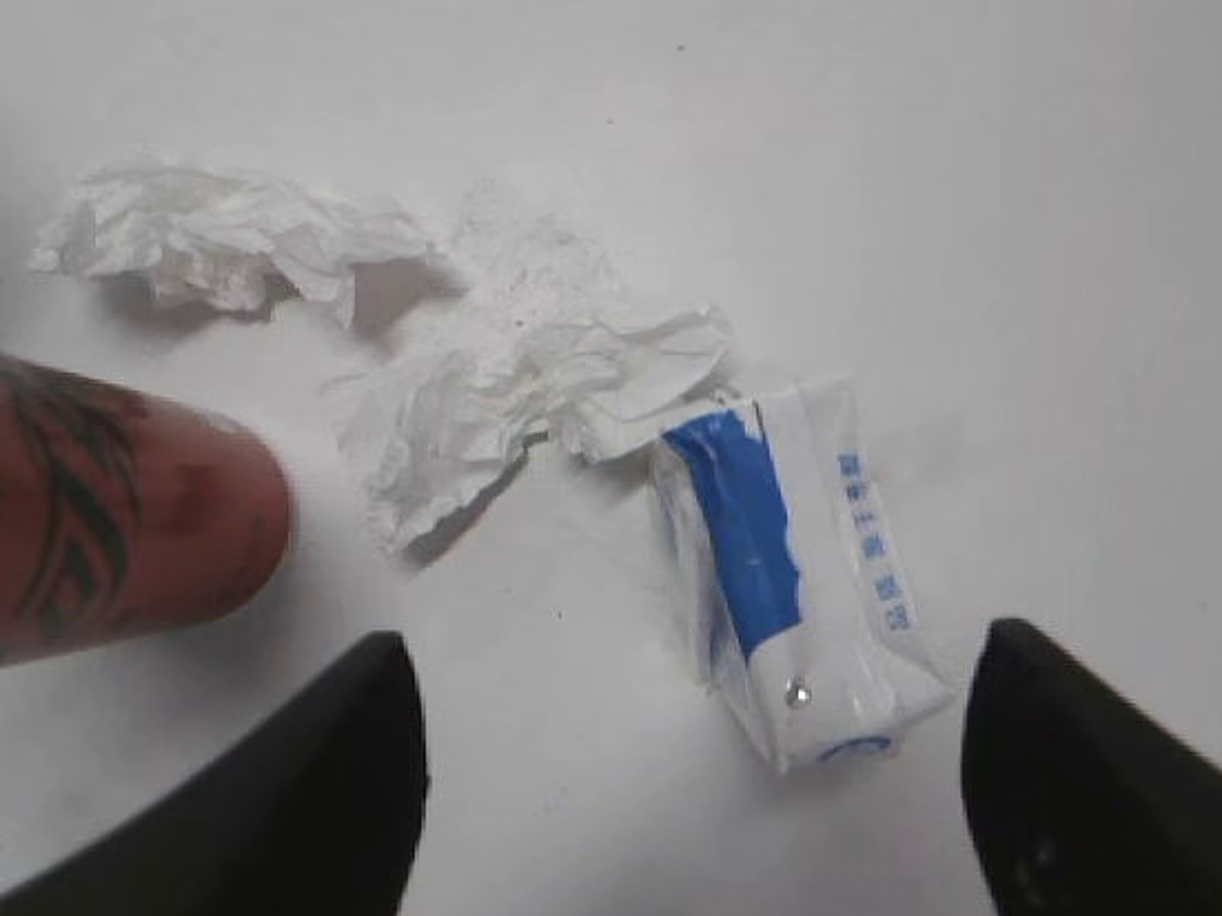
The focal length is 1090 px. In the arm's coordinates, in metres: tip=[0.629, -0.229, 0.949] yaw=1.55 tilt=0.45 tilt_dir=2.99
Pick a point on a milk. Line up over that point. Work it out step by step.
Milk: pixel (788, 577)
Spot straight below the gripper: (652, 601)
Offset right in the image: about 0.020 m
Offset up in the image: about 0.012 m
Image right, in the arm's axes = (cos(yaw), sin(yaw)) = (cos(1.55), sin(1.55)) = (0.021, 1.000)
Image up, in the arm's axes = (-sin(yaw), cos(yaw)) = (-1.000, 0.021)
Move = offset right * image right + offset up * image up = 0.020 * (0.021, 1.000) + 0.012 * (-1.000, 0.021) = (-0.012, 0.020) m
Target = tip + move = (0.629, -0.229) + (-0.012, 0.020) = (0.617, -0.209) m
Distance to move = sqrt((-0.012)^2 + 0.020^2) = 0.023 m
Lined up before moving (within 0.02 m)? 0.023 >= 0.02, so no
